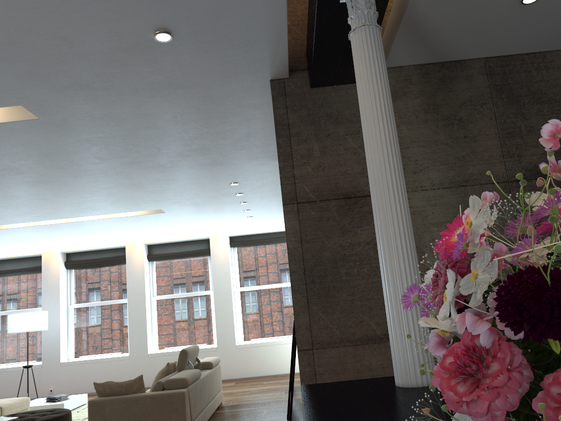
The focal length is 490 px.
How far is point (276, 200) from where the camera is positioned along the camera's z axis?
770 centimetres

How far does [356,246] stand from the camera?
3.39 m

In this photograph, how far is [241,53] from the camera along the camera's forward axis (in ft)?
10.7

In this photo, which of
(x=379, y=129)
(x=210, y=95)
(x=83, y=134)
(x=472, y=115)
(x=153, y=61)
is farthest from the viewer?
(x=83, y=134)

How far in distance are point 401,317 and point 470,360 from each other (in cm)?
165

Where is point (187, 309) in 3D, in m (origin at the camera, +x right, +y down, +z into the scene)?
(-2.04, 2.16, 10.61)

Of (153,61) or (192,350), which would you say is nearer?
(153,61)

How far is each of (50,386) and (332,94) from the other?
938cm

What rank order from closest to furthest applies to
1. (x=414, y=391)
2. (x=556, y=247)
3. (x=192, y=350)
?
(x=556, y=247) → (x=414, y=391) → (x=192, y=350)

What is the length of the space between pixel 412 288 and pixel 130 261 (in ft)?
34.3

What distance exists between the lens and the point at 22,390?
10.0 metres

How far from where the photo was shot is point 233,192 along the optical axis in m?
6.90

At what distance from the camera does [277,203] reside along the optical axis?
26.0 feet

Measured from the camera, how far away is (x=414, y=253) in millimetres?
2155

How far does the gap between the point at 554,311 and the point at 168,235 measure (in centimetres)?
987

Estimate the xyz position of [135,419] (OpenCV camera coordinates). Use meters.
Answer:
(-1.47, 2.11, 4.93)

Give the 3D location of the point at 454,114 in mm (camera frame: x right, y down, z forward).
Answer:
(1273, -704, 3556)

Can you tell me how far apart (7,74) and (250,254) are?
312 inches

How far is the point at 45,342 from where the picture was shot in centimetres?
1022

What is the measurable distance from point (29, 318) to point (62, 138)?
6135 millimetres

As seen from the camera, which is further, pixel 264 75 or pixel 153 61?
pixel 264 75

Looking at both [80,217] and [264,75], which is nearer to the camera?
[264,75]

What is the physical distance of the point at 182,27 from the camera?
9.47 feet
